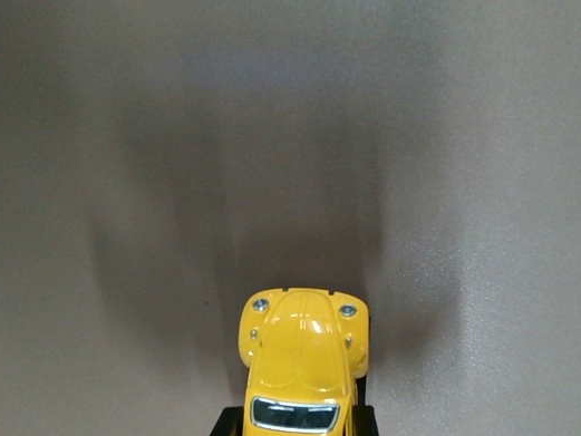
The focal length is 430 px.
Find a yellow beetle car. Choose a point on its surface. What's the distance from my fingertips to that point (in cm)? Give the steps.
Where the fingertips would meet: pixel (298, 426), depth ≈ 16.4 cm
Yellow beetle car: pixel (300, 414), depth ≈ 12.9 cm
Forward = object depth - fingertip depth = 12.9 - 16.4 = -3.5 cm
Right of the fingertips ≈ 0.3 cm
Down from the fingertips ≈ -1.6 cm
Straight-line distance = sqrt(forward^2 + right^2 + down^2) = sqrt((-3.5)^2 + 0.3^2 + (-1.6)^2) = 3.9 cm
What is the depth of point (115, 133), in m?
0.167
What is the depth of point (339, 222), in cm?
16.5
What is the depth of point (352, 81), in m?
0.156
